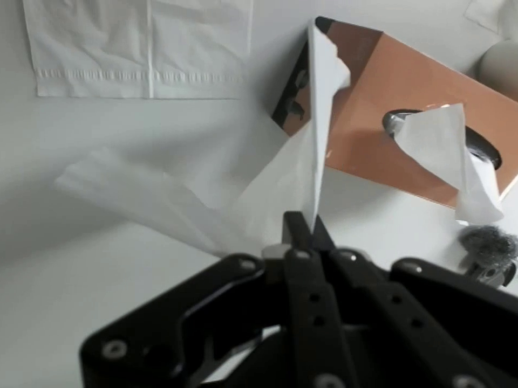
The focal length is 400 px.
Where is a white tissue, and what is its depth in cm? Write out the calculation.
Position in the image: (430, 136)
Opposite edges: (423, 112), (480, 224)
Apparent size = sqrt((480 - 423)^2 + (224 - 112)^2) = 126 px
True size ≈ 10.1 cm
Depth = focal length * true size / apparent size = 400 * 10.1 / 126 = 32.1 cm
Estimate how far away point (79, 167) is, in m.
0.412
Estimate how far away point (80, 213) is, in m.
0.448
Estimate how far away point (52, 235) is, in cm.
45.3
